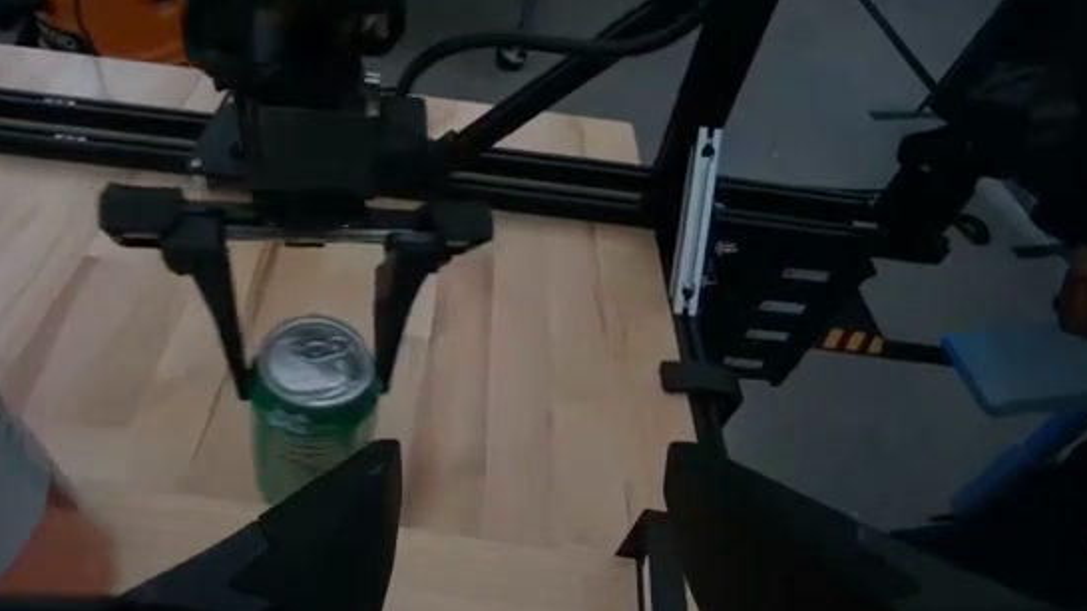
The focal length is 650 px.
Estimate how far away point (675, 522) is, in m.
0.103
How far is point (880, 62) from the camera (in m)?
2.766
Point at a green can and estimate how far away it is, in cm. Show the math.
Position in the image: (313, 405)
Edges: (252, 412), (377, 404)
Span in the image = √((377 − 252)² + (412 − 404)²) = 125 px
Real span ≈ 5.9 cm
Distance from the camera = focal length × real span ÷ span in the image = 650 × 5.9 ÷ 125 = 30.7 cm
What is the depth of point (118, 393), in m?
0.421
